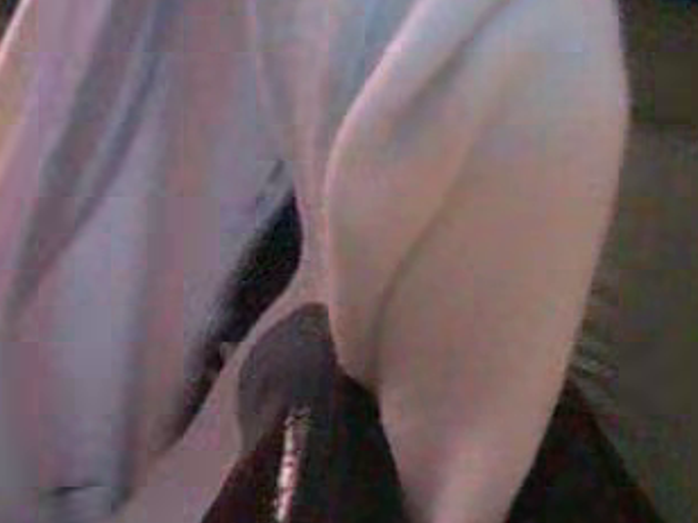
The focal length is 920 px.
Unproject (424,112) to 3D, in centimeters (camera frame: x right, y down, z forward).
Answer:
(0.5, -1.0, 6.2)

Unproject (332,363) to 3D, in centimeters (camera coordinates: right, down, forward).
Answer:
(-0.1, 0.7, 6.7)

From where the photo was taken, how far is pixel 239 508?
2.41 inches

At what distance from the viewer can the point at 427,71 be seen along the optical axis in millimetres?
62

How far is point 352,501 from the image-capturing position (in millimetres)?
60

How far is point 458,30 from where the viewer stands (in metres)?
0.062

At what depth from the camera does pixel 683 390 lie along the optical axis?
39.7cm

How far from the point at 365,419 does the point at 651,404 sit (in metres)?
0.354

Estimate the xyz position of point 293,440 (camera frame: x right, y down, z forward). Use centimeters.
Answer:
(-0.4, 1.2, 6.2)

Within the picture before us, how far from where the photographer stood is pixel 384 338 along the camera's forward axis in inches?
2.62

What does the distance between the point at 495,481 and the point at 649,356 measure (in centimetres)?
35.4

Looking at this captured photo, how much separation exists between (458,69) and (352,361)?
0.022 metres

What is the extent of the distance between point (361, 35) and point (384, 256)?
0.016 metres

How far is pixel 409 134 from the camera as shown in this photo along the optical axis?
0.063 meters

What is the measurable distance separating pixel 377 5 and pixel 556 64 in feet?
0.043

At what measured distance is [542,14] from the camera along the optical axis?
0.062 m

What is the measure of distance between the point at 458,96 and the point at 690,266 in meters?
0.385

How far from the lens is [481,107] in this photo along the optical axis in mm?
62

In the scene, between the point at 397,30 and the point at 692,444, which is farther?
the point at 692,444
